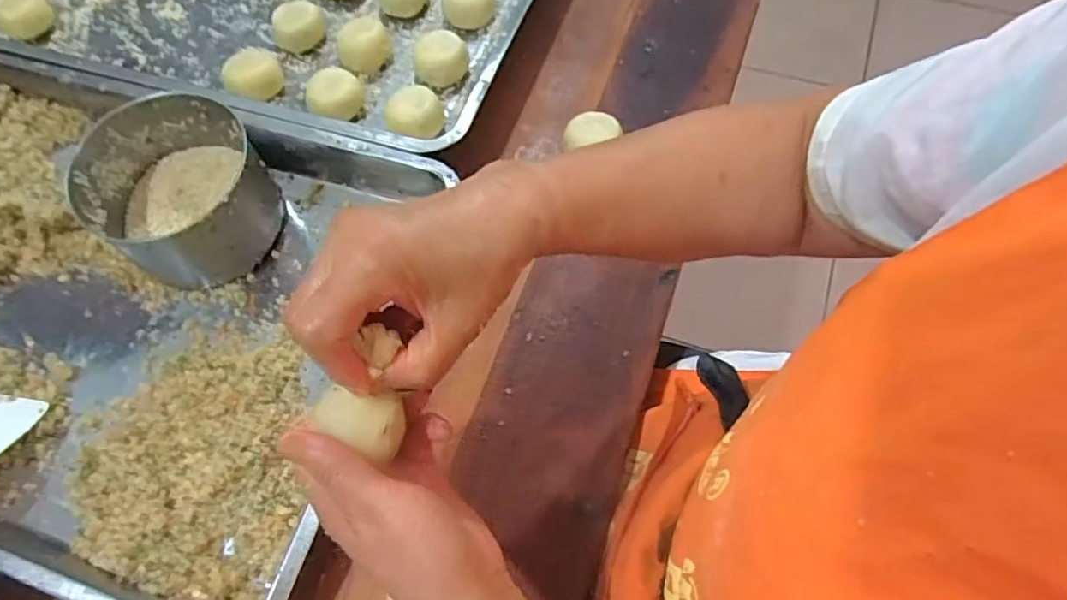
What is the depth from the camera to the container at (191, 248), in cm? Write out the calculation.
Opposite edges: (66, 193), (282, 195)
True size across the view ≈ 18.0 cm
Size in pixels = √((282 − 66)² + (195 − 193)²) = 216 px
Focal length ≈ 600 px
Distance from the camera = focal length × true size ÷ size in pixels = 600 × 18.0 ÷ 216 = 50.0 cm
